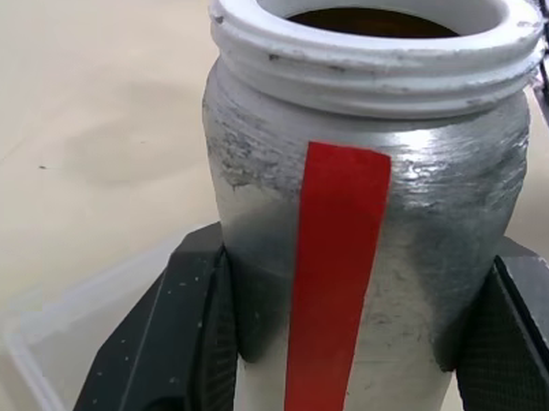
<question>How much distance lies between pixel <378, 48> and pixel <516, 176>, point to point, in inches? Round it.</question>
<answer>roughly 1 in</answer>
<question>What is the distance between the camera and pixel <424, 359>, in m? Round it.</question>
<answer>Pixel <424, 359> sits about 0.08 m away.</answer>
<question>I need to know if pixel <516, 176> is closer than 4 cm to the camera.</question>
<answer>nope</answer>
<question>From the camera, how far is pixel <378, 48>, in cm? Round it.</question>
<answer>5 cm from the camera.</answer>
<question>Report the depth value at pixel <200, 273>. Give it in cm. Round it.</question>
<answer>Close to 8 cm.</answer>
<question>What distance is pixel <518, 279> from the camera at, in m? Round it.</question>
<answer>Approximately 0.07 m.</answer>
